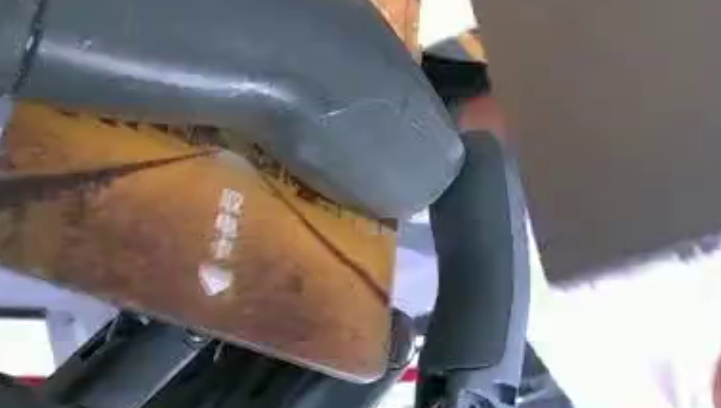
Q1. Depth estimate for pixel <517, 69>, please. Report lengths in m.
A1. 0.388 meters

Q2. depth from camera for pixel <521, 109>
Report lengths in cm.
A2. 37.9 centimeters

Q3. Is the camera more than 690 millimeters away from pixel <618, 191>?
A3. No

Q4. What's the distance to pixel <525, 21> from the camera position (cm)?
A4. 39.6 centimeters

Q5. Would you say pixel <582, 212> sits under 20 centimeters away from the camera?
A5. No

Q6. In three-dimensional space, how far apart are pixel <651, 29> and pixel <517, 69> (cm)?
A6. 6.2 centimeters

